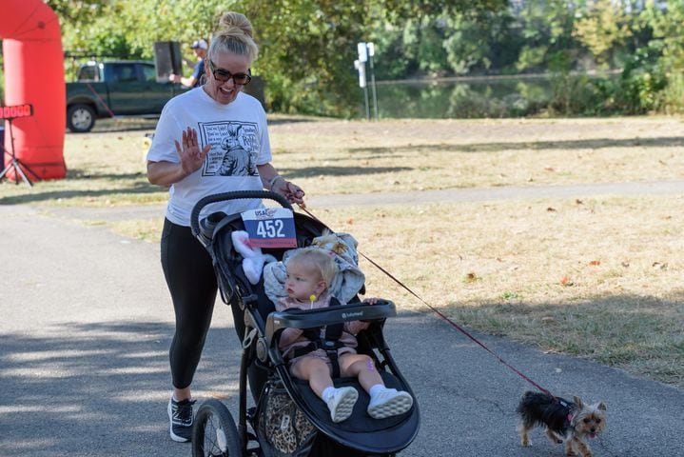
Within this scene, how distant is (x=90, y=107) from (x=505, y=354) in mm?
40071

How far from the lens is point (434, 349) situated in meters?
10.7

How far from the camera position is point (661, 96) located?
4756 centimetres

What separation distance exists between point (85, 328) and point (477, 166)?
15699mm

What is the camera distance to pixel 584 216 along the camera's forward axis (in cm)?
1797

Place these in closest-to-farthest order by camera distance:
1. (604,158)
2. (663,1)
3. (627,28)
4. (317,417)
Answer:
(317,417) < (604,158) < (663,1) < (627,28)

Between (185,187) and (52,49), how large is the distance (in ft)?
64.7

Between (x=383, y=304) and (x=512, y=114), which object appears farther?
(x=512, y=114)

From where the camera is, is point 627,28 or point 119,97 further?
point 627,28

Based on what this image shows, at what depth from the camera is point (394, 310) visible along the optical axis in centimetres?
613

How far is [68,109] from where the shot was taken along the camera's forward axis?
4838cm

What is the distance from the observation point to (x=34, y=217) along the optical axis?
2110cm

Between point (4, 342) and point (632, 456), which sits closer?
point (632, 456)

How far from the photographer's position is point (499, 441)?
8.04 m

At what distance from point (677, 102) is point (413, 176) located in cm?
2251

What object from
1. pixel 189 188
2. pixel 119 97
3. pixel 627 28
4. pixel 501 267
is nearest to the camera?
pixel 189 188

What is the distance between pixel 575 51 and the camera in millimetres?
70909

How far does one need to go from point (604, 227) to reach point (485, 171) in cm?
885

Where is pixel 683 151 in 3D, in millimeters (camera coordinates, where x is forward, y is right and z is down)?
(28162, 5785, -1297)

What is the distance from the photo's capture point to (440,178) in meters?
24.5

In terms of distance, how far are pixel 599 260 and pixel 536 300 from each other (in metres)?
2.14

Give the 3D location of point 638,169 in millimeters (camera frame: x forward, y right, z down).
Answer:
(24632, 4397, -867)

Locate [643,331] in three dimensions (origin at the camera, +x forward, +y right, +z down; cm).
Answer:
(1064, 193, 66)
